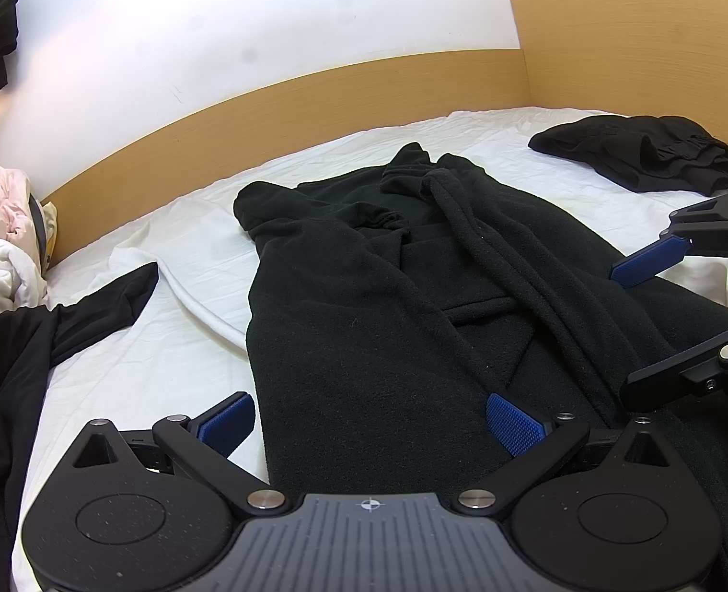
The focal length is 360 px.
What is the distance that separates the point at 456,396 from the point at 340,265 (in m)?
0.133

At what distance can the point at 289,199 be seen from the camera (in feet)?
1.212

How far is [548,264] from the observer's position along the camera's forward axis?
0.584 feet

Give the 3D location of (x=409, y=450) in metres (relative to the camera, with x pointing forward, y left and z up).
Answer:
(0.119, -0.016, -0.055)

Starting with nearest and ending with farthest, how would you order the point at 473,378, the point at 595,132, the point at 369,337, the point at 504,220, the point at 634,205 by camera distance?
the point at 473,378 < the point at 369,337 < the point at 504,220 < the point at 634,205 < the point at 595,132

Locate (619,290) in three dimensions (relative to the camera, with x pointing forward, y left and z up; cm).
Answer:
(15.1, -13.1, 0.4)

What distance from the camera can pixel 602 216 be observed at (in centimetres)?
26.5

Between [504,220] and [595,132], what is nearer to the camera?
[504,220]

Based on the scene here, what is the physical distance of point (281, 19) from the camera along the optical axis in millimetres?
749

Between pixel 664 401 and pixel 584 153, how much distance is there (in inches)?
15.72

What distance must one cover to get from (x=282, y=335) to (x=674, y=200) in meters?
0.388

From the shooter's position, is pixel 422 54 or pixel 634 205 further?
pixel 422 54

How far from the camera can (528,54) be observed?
88.0cm

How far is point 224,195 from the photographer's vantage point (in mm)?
709

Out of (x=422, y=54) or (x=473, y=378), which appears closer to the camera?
(x=473, y=378)

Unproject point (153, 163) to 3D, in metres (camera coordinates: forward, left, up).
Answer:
(0.844, 0.602, 0.379)

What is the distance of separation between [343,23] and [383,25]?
11.2cm

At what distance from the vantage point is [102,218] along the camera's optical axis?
865 millimetres

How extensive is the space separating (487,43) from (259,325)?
1.147m

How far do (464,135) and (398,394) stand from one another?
2.217 ft

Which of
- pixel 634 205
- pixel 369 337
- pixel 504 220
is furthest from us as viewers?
pixel 634 205

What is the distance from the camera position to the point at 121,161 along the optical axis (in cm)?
81.2

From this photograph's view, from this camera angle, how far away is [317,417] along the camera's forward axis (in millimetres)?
139
